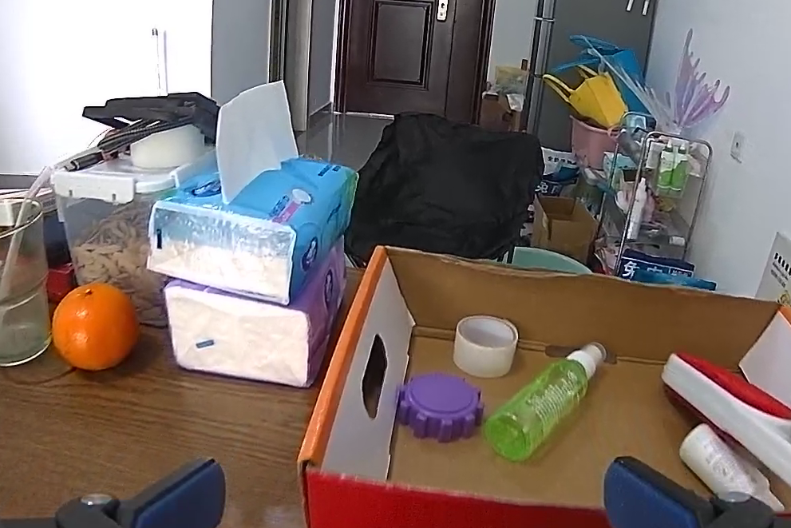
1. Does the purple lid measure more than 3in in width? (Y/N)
N
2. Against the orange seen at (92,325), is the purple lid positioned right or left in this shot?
right
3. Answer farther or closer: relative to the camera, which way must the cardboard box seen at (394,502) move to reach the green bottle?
farther
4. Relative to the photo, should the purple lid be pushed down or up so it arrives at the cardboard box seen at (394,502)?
down
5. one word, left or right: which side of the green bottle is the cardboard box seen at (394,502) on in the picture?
left
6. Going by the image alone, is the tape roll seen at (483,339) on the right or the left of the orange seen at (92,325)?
right
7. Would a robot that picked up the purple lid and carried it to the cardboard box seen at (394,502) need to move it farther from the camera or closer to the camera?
closer
